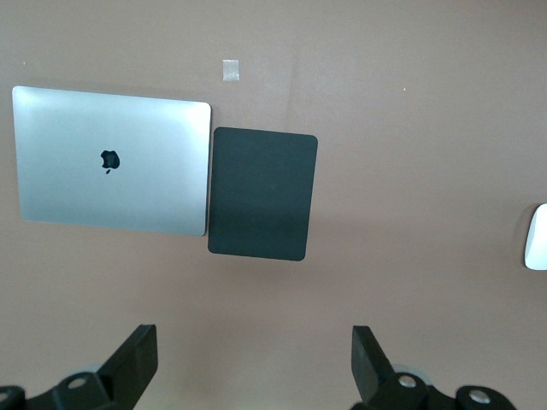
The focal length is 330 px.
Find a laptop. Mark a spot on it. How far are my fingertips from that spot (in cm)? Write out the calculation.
Where the fingertips would meet: pixel (255, 333), depth ≈ 16.4 cm
Laptop: pixel (107, 160), depth ≈ 51.4 cm
Forward = object depth - fingertip depth = 51.4 - 16.4 = 35.0 cm
Right of the fingertips ≈ -25.3 cm
Down from the fingertips ≈ -13.8 cm
Total distance = √(forward² + right² + down²) = √(35.0² + (-25.3)² + (-13.8)²) = 45.3 cm
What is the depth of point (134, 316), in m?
0.582
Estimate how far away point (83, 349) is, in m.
0.598
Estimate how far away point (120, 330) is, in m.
0.588
